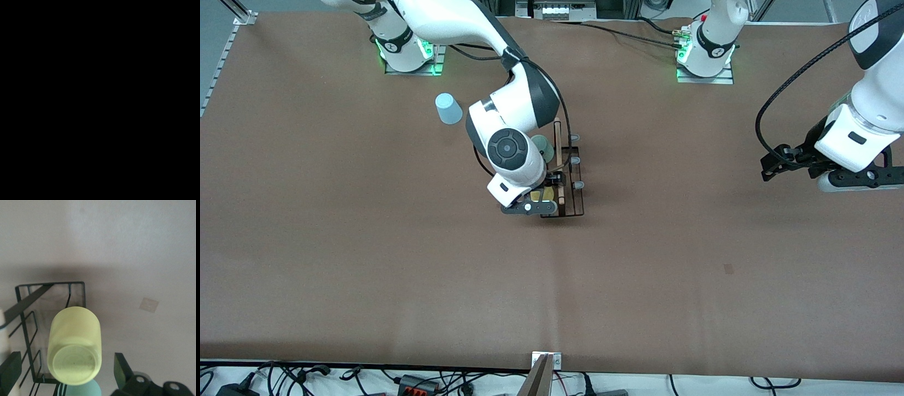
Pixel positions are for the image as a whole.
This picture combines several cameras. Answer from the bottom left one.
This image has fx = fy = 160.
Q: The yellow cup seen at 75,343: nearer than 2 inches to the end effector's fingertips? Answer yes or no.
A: yes
